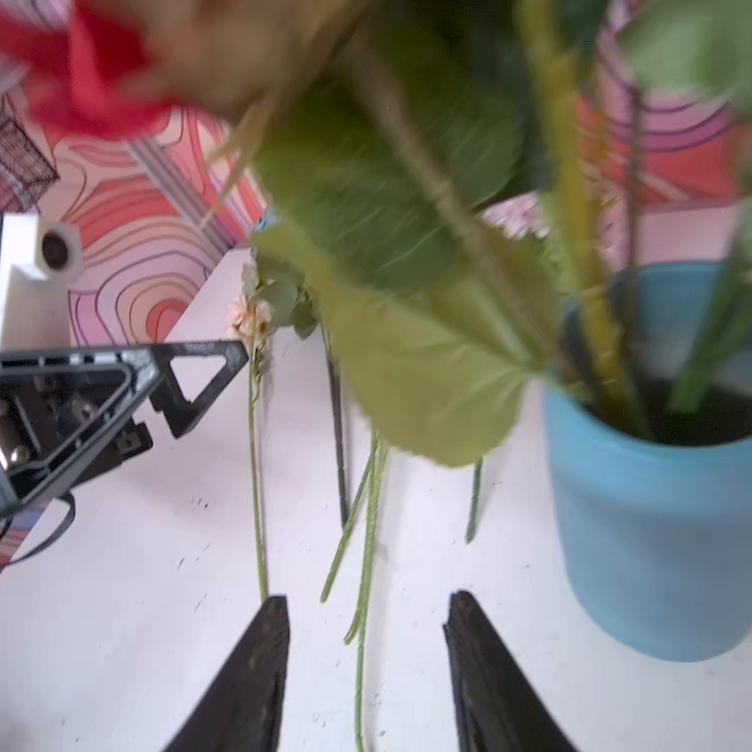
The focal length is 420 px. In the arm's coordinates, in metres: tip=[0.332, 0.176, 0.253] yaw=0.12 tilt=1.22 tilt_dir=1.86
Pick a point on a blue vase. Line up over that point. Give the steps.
Blue vase: pixel (682, 509)
Going straight down, the gripper lands at: (528, 705)
Offset right in the picture ~ 0.081 m
Offset up in the picture ~ 0.030 m
Picture right, in the arm's axes = (cos(yaw), sin(yaw)) = (cos(0.12), sin(0.12)) = (0.993, 0.120)
Picture up, in the arm's axes = (-sin(yaw), cos(yaw)) = (-0.120, 0.993)
Move = offset right * picture right + offset up * picture up = 0.081 * (0.993, 0.120) + 0.030 * (-0.120, 0.993) = (0.077, 0.040) m
New position = tip + move = (0.332, 0.176) + (0.077, 0.040) = (0.409, 0.216) m
Distance to move = sqrt(0.077**2 + 0.040**2) = 0.087 m
Lined up before moving (within 0.02 m)? 0.087 >= 0.02, so no
